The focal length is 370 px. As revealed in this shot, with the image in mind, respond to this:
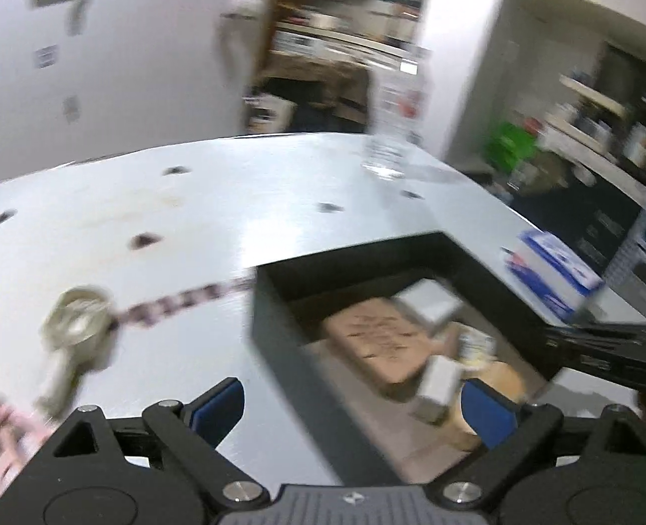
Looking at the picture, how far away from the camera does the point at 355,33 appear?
99.62 inches

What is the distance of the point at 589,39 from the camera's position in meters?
1.340

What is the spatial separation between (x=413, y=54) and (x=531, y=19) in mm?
1680

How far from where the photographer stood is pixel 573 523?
0.039 metres

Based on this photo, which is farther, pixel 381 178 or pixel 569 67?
pixel 569 67

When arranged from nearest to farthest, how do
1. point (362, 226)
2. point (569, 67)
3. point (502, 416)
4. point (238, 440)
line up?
point (502, 416)
point (238, 440)
point (362, 226)
point (569, 67)

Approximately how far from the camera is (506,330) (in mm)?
300

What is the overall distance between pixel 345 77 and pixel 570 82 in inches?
40.00

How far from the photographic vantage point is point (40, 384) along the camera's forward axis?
0.188 meters

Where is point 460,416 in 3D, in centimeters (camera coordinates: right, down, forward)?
(9.4, 10.6, 23.0)

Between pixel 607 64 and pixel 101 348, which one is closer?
pixel 101 348

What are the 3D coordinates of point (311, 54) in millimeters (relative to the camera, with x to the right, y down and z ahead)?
(-110, -1560, 2478)

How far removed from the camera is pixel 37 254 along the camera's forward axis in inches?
12.16

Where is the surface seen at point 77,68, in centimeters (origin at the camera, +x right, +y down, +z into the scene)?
(-70.0, -56.2, 77.9)

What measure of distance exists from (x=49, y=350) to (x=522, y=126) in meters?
2.208

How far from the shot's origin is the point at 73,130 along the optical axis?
0.873 meters

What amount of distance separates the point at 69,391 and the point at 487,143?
7.041 feet

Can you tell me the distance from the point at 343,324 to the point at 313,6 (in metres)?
3.612

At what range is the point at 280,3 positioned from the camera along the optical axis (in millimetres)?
2741

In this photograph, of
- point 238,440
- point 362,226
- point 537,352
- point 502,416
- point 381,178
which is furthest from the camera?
point 381,178

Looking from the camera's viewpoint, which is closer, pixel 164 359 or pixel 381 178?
pixel 164 359

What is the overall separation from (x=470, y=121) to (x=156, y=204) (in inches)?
69.30

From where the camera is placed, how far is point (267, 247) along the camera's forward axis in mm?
388
